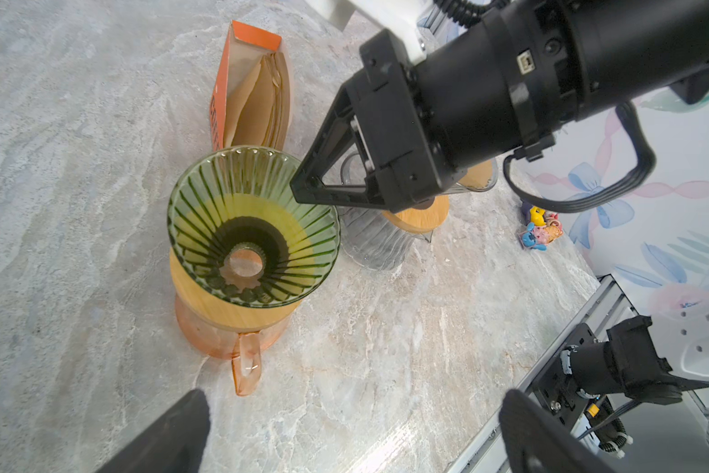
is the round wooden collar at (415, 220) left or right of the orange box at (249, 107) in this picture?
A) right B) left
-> A
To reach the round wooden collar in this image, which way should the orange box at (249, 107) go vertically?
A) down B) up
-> A
